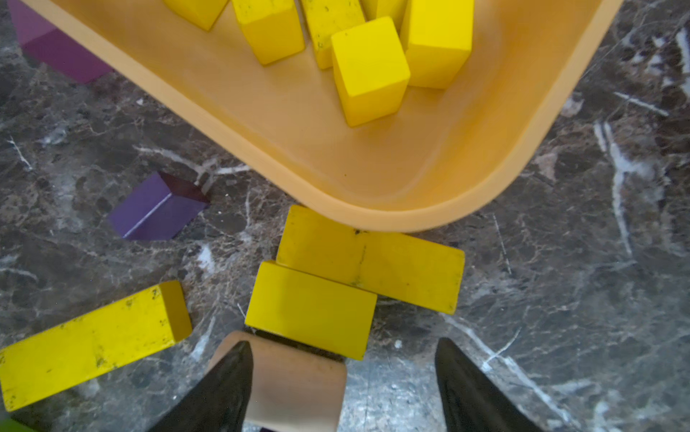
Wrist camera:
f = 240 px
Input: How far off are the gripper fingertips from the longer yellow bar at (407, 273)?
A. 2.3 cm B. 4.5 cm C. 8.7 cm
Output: B
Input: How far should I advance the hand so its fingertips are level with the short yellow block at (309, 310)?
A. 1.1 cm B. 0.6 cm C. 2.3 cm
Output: C
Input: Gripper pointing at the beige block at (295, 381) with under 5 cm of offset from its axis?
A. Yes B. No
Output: A
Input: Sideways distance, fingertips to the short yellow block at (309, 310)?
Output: left 1.7 cm
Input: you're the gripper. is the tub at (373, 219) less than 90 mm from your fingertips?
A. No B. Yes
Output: B
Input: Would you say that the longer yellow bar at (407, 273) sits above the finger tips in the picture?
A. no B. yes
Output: B
